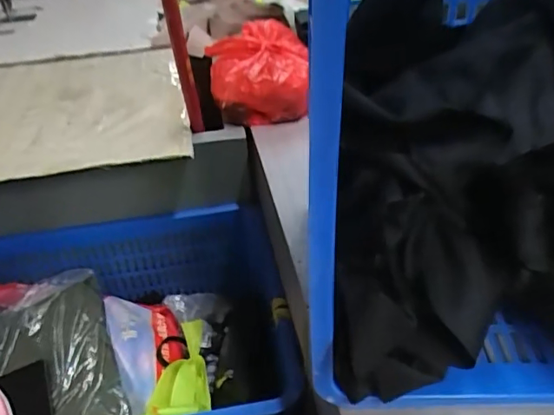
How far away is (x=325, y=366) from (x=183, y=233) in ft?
1.776

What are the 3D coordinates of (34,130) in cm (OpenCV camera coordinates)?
(-40.6, -12.9, 85.7)

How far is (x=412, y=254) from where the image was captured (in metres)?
0.401

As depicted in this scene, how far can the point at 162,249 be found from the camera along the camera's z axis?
93.1 centimetres

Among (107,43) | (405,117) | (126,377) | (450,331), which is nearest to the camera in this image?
(405,117)

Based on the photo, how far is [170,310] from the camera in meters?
0.970

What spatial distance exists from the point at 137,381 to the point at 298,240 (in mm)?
387

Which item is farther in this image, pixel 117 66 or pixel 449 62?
pixel 117 66

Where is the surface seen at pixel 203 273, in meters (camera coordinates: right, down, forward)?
(-0.141, 0.127, 0.981)

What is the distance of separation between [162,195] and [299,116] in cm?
26.0

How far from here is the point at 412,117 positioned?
37.6 centimetres

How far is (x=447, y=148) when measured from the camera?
15.12 inches

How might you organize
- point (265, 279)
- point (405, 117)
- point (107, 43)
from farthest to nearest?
point (107, 43) → point (265, 279) → point (405, 117)

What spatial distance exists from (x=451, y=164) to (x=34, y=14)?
52.20 inches

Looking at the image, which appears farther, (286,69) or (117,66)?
(117,66)

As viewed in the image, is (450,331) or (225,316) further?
(225,316)

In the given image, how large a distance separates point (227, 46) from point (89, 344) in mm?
552

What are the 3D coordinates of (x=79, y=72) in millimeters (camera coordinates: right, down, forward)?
(-394, -270, 1022)

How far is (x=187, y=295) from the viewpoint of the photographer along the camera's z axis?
3.282ft

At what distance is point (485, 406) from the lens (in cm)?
45.4

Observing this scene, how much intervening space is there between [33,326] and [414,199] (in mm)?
674

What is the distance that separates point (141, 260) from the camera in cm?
93.5

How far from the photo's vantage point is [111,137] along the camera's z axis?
816 mm
